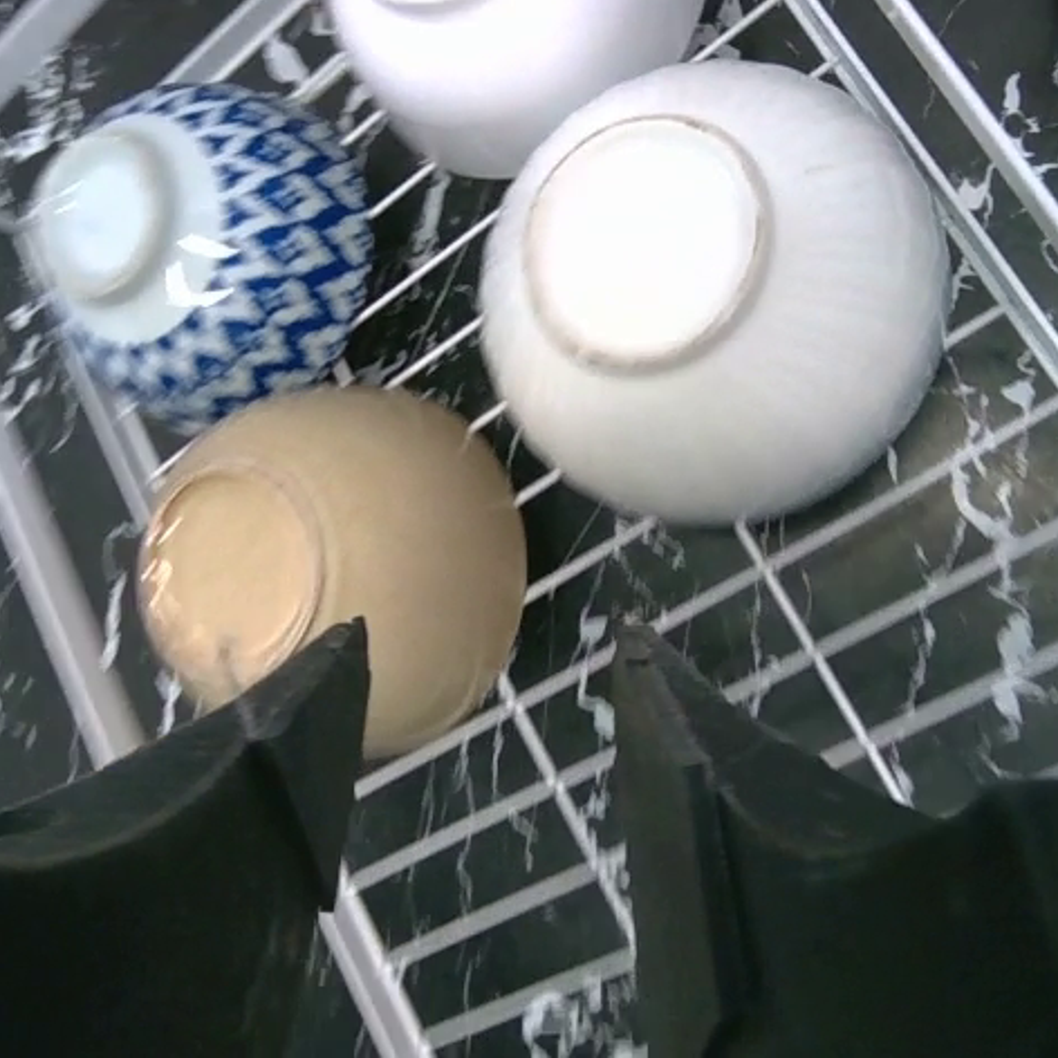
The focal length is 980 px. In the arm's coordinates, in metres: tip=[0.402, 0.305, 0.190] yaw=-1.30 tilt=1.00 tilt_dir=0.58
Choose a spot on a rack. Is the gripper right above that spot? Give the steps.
Rack: at (814, 637)
Where the gripper would land: (738, 611)
Error right in the image ≈ 0.023 m
Error up in the image ≈ -0.007 m
Image right, in the arm's axes = (cos(yaw), sin(yaw)) = (cos(-1.30), sin(-1.30)) = (0.267, -0.964)
Image up, in the arm's axes = (-sin(yaw), cos(yaw)) = (0.964, 0.267)
Move = error right · image right + error up · image up = 0.023 · (0.267, -0.964) + (-0.007) · (0.964, 0.267) = (-0.001, -0.024) m
Goal = tip + move = (0.402, 0.305) + (-0.001, -0.024) = (0.401, 0.281) m
Distance to move = √((-0.001)² + (-0.024)²) = 0.024 m
Lined up (within 0.02 m)? 0.024 ≥ 0.02, so no
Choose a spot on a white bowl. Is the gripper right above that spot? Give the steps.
White bowl: at (713, 279)
Where the gripper would land: (738, 611)
Error right in the image ≈ 0.022 m, after correcting for the viewing angle (in raw pixels, the point is left of the landing spot)
Error up in the image ≈ 0.071 m
Image right, in the arm's axes = (cos(yaw), sin(yaw)) = (cos(-1.30), sin(-1.30)) = (0.267, -0.964)
Image up, in the arm's axes = (-sin(yaw), cos(yaw)) = (0.964, 0.267)
Move = error right · image right + error up · image up = 0.022 · (0.267, -0.964) + 0.071 · (0.964, 0.267) = (0.074, -0.002) m
Goal = tip + move = (0.402, 0.305) + (0.074, -0.002) = (0.476, 0.303) m
Distance to move = √(0.074² + (-0.002)²) = 0.074 m
Lined up (within 0.02 m)? 0.074 ≥ 0.02, so no
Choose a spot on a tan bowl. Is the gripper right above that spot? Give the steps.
Tan bowl: at (339, 514)
Where the gripper would land: (738, 611)
Error right in the image ≈ -0.076 m
Error up in the image ≈ 0.027 m
Image right, in the arm's axes = (cos(yaw), sin(yaw)) = (cos(-1.30), sin(-1.30)) = (0.267, -0.964)
Image up, in the arm's axes = (-sin(yaw), cos(yaw)) = (0.964, 0.267)
Move = error right · image right + error up · image up = -0.076 · (0.267, -0.964) + 0.027 · (0.964, 0.267) = (0.006, 0.080) m
Goal = tip + move = (0.402, 0.305) + (0.006, 0.080) = (0.408, 0.385) m
Distance to move = √(0.006² + 0.080²) = 0.080 m
Lined up (within 0.02 m)? 0.080 ≥ 0.02, so no
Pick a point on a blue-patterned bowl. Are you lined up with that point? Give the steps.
Blue-patterned bowl: at (200, 240)
Where the gripper would land: (738, 611)
Error right in the image ≈ -0.130 m
Error up in the image ≈ 0.108 m
Image right, in the arm's axes = (cos(yaw), sin(yaw)) = (cos(-1.30), sin(-1.30)) = (0.267, -0.964)
Image up, in the arm's axes = (-sin(yaw), cos(yaw)) = (0.964, 0.267)
Move = error right · image right + error up · image up = -0.130 · (0.267, -0.964) + 0.108 · (0.964, 0.267) = (0.069, 0.154) m
Goal = tip + move = (0.402, 0.305) + (0.069, 0.154) = (0.471, 0.459) m
Distance to move = √(0.069² + 0.154²) = 0.169 m
Lined up (within 0.02 m)? 0.169 ≥ 0.02, so no
